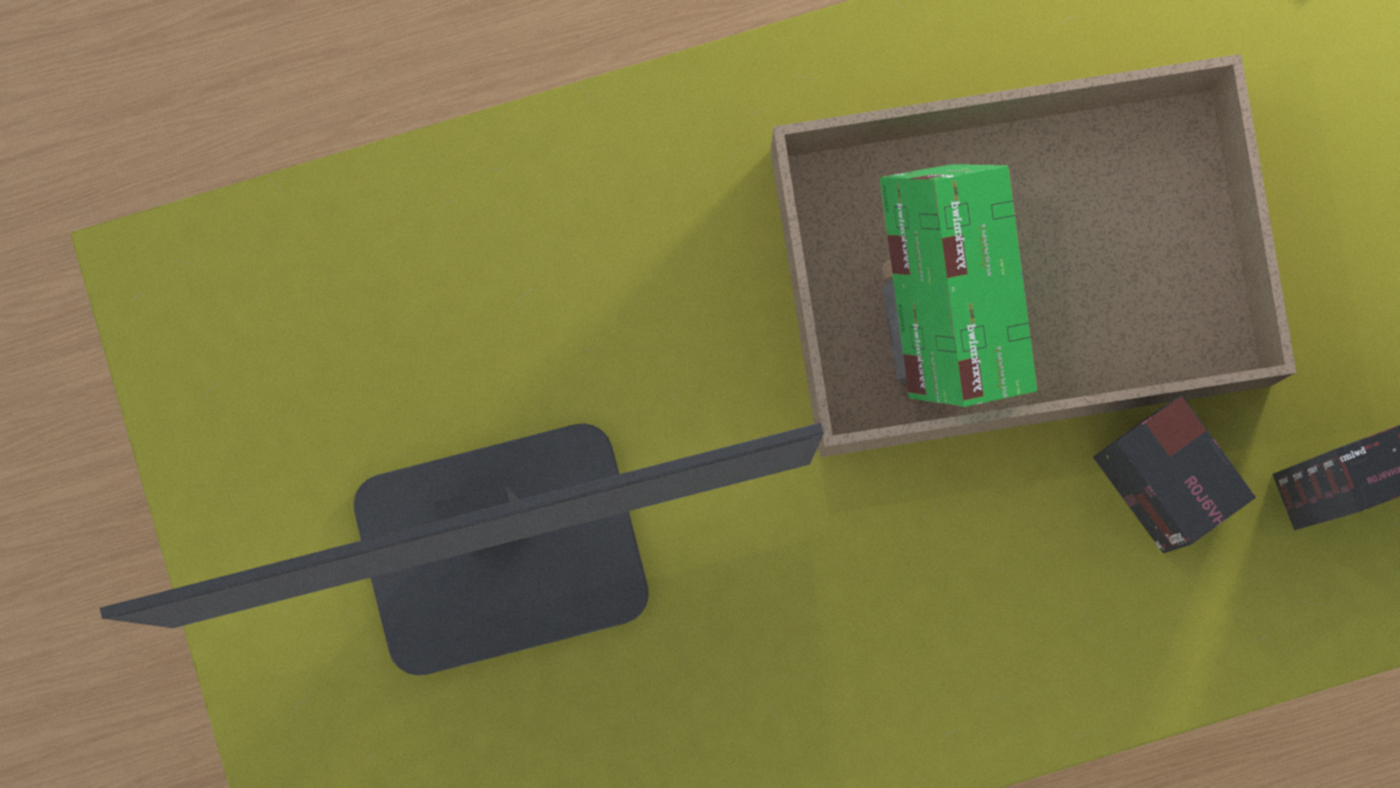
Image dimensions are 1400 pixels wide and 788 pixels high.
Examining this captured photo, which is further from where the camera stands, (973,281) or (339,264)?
(339,264)

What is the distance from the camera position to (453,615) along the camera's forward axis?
2.812 m

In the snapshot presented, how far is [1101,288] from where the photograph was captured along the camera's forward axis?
2.843 metres

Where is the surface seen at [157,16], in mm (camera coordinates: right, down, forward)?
(-562, -391, 3542)

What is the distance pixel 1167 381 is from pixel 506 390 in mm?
549

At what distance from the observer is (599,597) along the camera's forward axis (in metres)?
2.814

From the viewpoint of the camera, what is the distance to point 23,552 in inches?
137.51

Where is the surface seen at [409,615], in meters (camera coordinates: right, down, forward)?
(-0.239, 0.182, 2.812)

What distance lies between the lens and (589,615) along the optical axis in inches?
110.72

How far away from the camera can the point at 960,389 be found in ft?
8.764

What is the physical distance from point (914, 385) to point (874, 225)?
17.3 centimetres

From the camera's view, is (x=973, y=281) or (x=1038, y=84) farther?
(x=1038, y=84)

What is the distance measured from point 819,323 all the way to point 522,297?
0.248 metres

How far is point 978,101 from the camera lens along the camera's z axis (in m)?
2.739

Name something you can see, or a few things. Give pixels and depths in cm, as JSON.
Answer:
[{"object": "monitor", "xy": [500, 578], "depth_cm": 281.5}]

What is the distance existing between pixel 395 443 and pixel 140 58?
0.867m

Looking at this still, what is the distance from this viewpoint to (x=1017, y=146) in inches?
112.35
